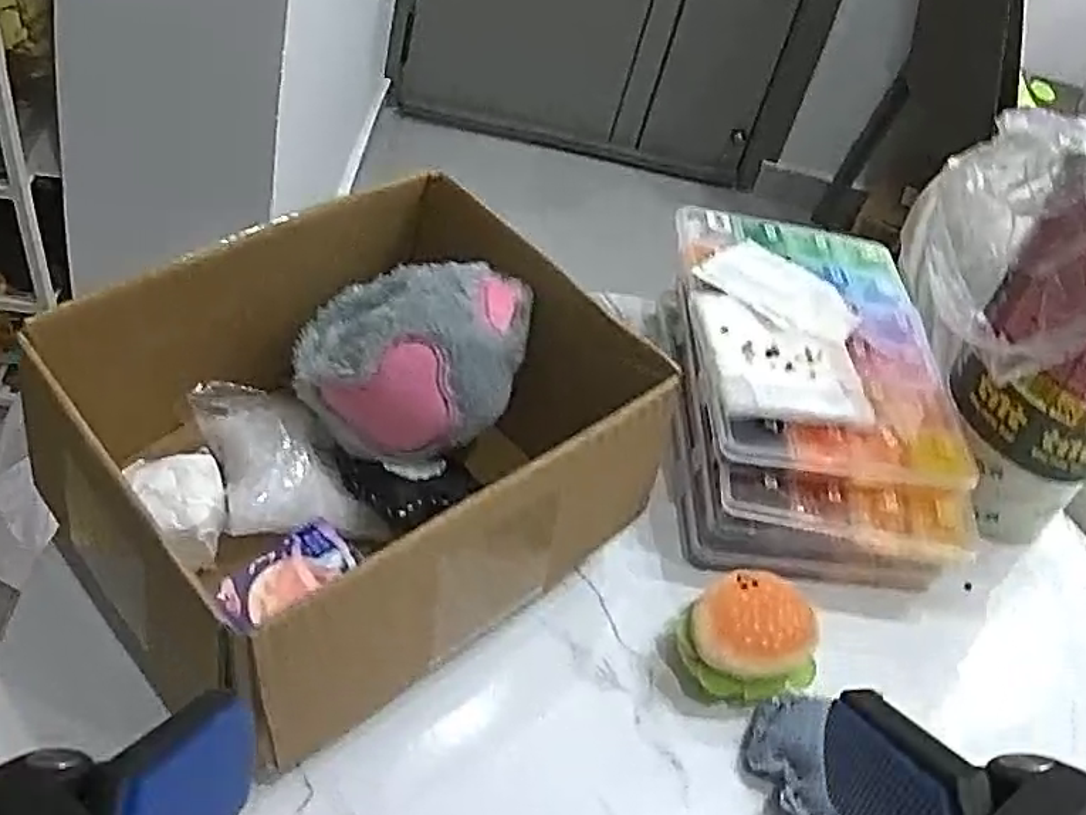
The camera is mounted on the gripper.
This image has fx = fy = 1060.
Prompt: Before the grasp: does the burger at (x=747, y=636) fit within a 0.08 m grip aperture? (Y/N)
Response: Y

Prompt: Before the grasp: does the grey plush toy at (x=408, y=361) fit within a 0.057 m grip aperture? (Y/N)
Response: N

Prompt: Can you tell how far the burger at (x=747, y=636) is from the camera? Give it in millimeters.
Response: about 404 mm

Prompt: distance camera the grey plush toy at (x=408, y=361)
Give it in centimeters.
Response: about 39.5 cm

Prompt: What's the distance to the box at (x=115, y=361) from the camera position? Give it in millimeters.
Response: about 380 mm

